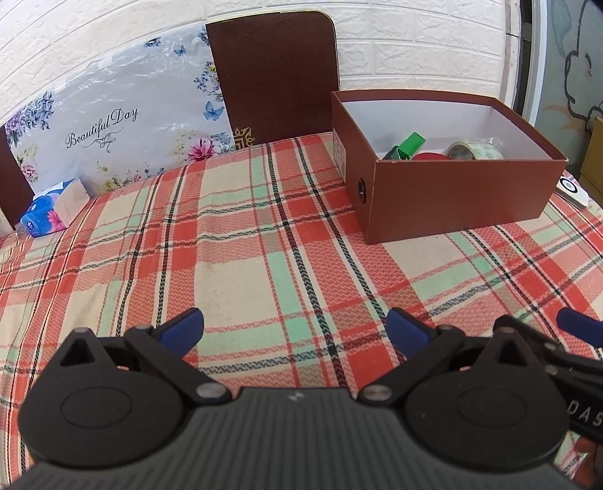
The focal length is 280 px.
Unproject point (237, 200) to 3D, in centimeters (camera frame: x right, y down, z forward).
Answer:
(-7.5, -5.7, 36.8)

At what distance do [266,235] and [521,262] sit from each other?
298 millimetres

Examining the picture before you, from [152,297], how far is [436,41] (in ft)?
2.187

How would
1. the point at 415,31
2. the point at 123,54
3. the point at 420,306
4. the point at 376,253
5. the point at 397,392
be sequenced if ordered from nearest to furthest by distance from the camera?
1. the point at 397,392
2. the point at 420,306
3. the point at 376,253
4. the point at 123,54
5. the point at 415,31

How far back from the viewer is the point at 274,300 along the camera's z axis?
25.3 cm

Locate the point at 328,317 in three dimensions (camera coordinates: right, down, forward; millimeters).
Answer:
(31, 63, 235)

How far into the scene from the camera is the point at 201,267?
0.942 ft

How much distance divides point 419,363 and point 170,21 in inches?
20.80

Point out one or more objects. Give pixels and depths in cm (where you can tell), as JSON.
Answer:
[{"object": "plaid tablecloth", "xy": [264, 225], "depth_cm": 32.9}, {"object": "floral printed sheet", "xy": [113, 124], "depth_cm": 39.2}, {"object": "blue tissue pack", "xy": [48, 212]}, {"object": "green carton", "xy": [409, 145], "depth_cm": 30.7}, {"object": "open reddish-brown cardboard box", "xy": [452, 196], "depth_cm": 24.2}]

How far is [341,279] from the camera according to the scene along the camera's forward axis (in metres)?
0.261

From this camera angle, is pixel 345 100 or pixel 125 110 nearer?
pixel 345 100

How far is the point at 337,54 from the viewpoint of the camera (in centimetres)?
40.4

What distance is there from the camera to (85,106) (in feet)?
1.157

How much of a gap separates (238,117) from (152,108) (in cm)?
15.4

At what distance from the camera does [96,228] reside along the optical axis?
0.370 m

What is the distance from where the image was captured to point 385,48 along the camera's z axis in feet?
1.382

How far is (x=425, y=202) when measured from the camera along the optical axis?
24.6 centimetres

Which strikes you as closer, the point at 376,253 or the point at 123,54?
the point at 376,253
